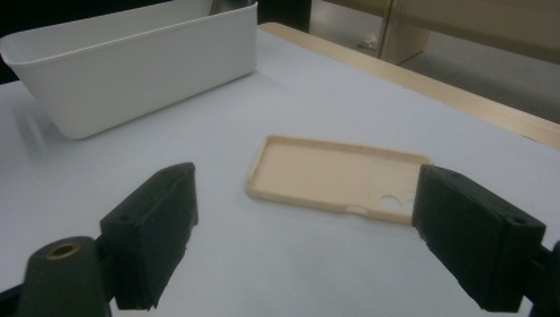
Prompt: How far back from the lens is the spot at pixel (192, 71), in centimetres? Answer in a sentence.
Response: The distance between the lens and the spot at pixel (192, 71) is 35.6 cm.

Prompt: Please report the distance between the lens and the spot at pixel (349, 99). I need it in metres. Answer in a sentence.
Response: Seen from the camera, the spot at pixel (349, 99) lies at a depth of 0.375 m.

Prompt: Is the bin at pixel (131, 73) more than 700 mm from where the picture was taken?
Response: no

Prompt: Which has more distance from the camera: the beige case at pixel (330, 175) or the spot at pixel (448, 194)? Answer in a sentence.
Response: Of the spot at pixel (448, 194) and the beige case at pixel (330, 175), the one sitting further away is the beige case at pixel (330, 175).

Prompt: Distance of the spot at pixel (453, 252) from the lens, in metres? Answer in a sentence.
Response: The spot at pixel (453, 252) is at a depth of 0.078 m.

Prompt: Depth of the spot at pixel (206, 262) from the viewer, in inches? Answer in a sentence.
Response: Seen from the camera, the spot at pixel (206, 262) lies at a depth of 8.4 in.

